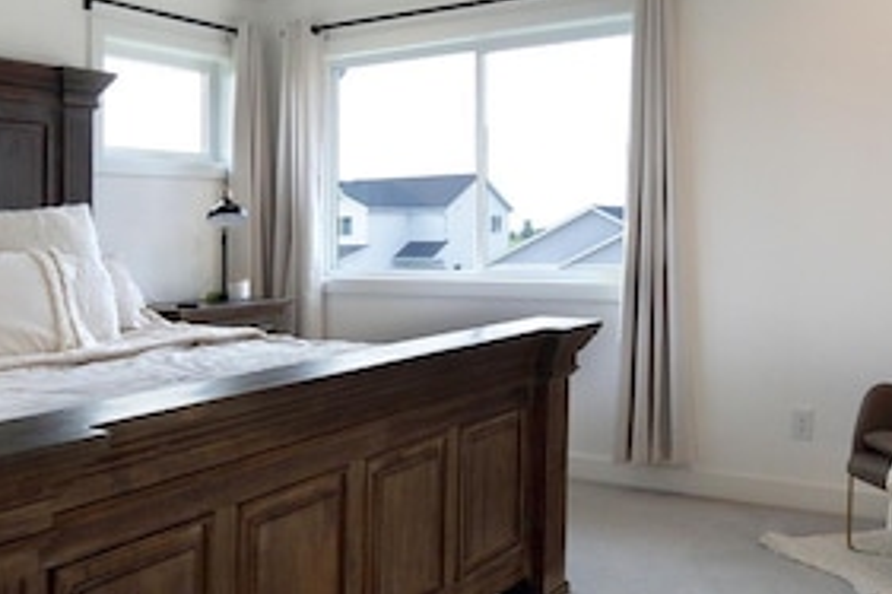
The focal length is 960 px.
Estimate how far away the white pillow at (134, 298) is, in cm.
376.6
